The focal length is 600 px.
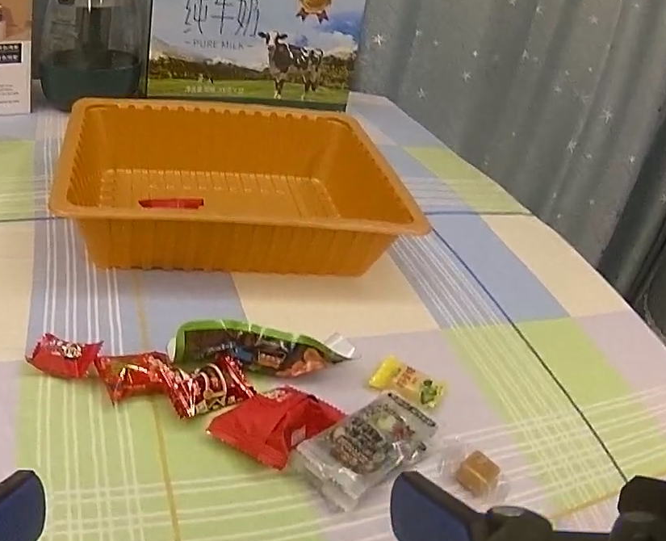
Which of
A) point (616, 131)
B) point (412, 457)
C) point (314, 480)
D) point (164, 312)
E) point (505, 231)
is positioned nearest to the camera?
point (314, 480)

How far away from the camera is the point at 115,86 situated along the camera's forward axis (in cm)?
67.2

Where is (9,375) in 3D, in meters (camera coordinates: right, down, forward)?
(-0.188, 0.060, 0.312)

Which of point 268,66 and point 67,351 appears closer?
point 67,351

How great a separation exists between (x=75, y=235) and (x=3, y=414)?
7.70 inches

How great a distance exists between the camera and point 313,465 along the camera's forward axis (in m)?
0.297

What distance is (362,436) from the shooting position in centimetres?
31.4

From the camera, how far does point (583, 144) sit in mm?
1284

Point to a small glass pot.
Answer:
[90,35]

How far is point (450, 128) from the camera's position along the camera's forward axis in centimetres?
114.2

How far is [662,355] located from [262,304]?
1.223 ft

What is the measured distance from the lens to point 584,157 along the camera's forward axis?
129.4 centimetres

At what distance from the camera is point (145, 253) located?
417 millimetres

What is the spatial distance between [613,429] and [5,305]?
44.1 centimetres

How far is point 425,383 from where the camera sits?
38.1 cm

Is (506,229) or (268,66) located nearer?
(506,229)

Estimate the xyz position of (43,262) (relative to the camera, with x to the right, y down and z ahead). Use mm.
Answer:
(-214, -9, 412)

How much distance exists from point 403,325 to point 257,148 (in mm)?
241
